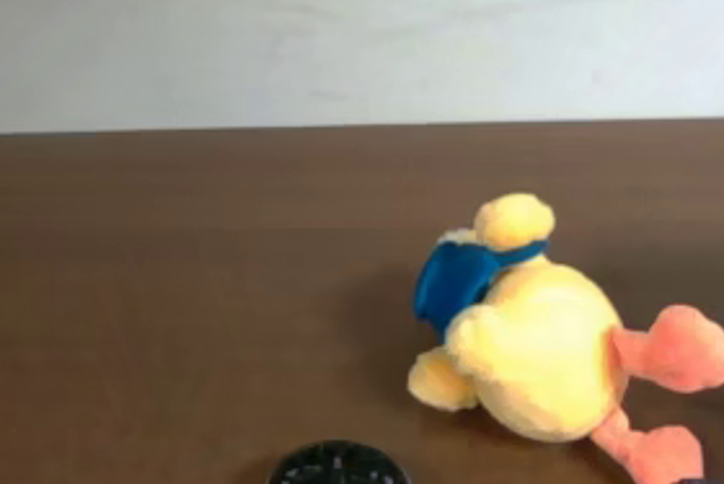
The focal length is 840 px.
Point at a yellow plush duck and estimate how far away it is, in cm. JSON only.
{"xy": [539, 358], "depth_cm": 30.5}
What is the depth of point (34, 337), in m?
0.420
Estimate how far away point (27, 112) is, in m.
0.644
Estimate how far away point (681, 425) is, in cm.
33.9
